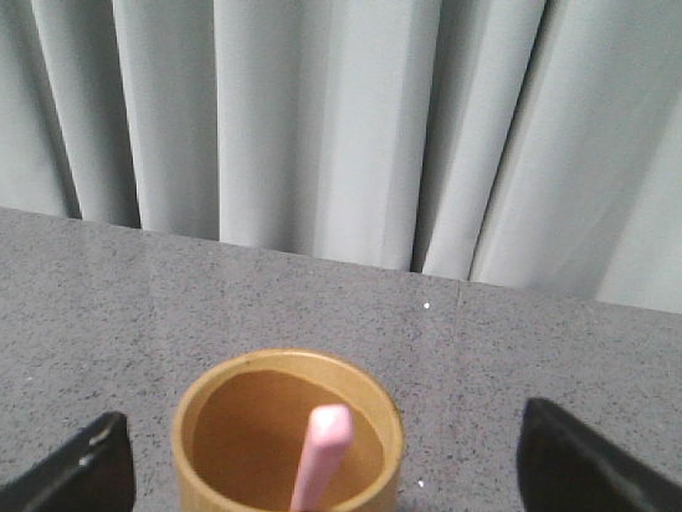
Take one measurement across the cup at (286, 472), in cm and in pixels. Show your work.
Real size ~ 7.2 cm
Endpoints: (177, 472), (398, 472)
Size in the image = 398 - 177 = 221 px
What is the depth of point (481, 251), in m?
0.54
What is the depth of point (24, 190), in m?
0.62
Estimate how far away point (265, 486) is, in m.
0.28
